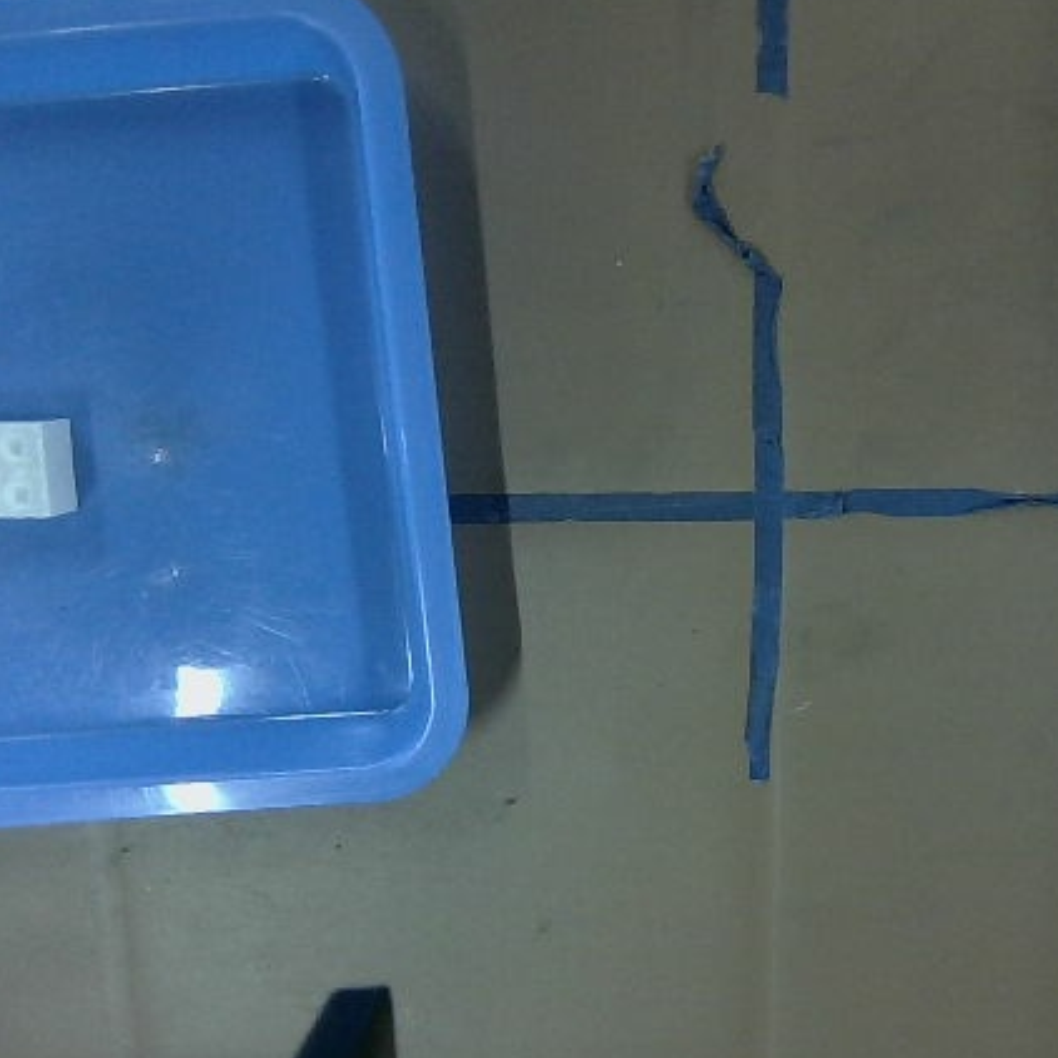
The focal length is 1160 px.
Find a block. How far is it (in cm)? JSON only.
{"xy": [13, 467], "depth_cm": 39.0}
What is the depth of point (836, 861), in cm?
43.3
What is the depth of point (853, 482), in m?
0.405
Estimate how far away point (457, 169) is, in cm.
38.6
